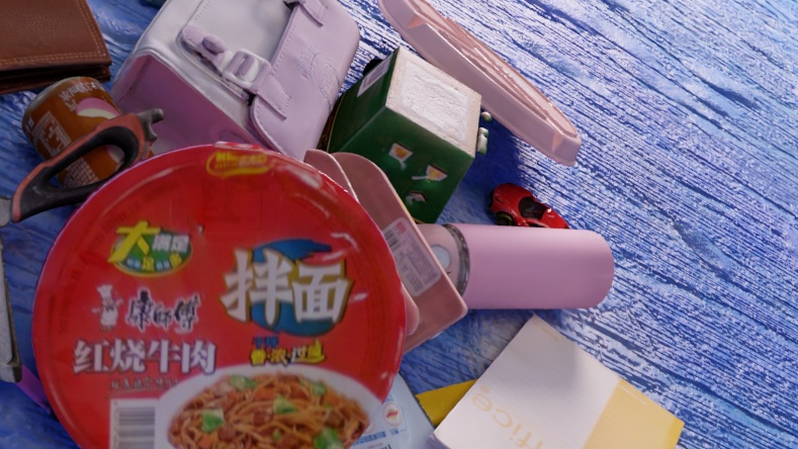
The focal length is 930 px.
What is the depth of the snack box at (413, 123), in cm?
71.2
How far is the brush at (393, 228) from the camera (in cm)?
61.0
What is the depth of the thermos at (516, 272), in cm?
71.1
